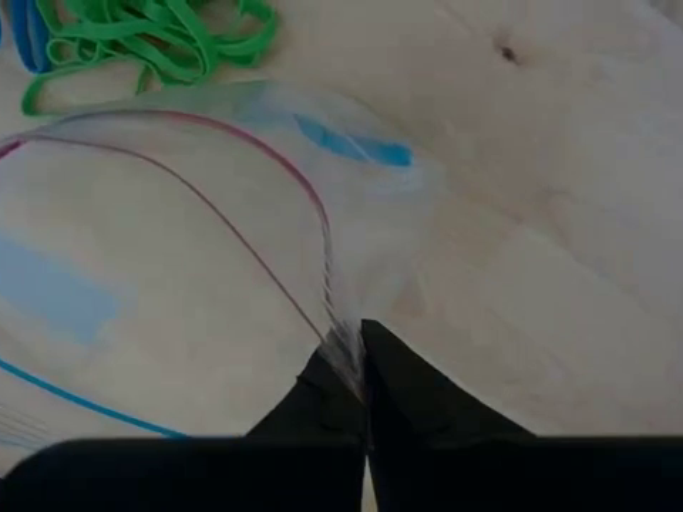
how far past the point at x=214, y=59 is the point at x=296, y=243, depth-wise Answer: 3.6 cm.
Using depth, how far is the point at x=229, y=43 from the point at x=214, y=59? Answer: 0.9 cm.
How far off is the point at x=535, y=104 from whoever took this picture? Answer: 18.6 cm.
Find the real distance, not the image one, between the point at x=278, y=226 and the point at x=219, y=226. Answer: 3.2 cm.
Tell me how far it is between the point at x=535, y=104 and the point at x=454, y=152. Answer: 3.6 cm.
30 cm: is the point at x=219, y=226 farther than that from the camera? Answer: No.
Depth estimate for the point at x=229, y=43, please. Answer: 19.3 cm.
